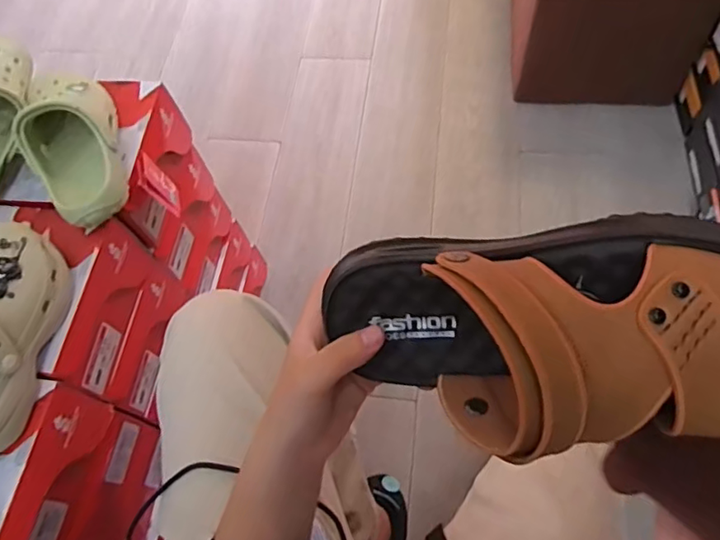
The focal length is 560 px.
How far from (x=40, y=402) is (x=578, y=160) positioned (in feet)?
4.024

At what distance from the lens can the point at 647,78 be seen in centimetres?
134.2

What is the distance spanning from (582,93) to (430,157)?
413 mm

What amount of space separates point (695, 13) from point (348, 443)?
3.744 feet

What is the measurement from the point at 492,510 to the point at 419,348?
13.61 inches

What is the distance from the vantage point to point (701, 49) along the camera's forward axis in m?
1.260

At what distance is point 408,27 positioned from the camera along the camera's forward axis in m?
1.611

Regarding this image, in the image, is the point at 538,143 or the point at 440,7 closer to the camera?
the point at 538,143

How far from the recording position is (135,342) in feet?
2.576

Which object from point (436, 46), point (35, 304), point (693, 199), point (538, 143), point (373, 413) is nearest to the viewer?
point (35, 304)

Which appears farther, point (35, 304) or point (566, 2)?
point (566, 2)

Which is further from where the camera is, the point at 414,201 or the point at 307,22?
the point at 307,22

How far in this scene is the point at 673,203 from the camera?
1.264 metres

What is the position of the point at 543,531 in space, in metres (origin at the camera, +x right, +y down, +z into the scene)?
(0.178, 0.252, 0.560)

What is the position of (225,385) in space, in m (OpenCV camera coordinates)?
(-0.143, 0.122, 0.609)

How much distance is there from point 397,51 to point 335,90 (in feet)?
0.721

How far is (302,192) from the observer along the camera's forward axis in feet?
4.323

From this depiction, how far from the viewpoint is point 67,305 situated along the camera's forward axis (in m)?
0.640

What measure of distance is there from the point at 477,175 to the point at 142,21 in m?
1.184

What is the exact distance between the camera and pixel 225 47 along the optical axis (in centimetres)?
165.8

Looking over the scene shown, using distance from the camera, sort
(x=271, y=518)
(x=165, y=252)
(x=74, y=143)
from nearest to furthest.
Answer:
(x=271, y=518)
(x=74, y=143)
(x=165, y=252)

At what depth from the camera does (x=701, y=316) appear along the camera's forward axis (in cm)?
23.7

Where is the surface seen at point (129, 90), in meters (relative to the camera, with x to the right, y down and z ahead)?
(-0.325, -0.254, 0.784)
